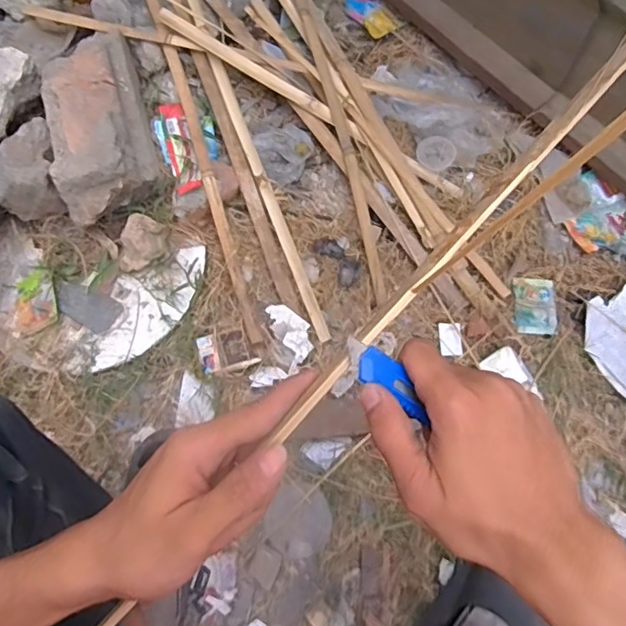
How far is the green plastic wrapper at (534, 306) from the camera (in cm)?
88.2
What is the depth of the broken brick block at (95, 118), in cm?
91.2
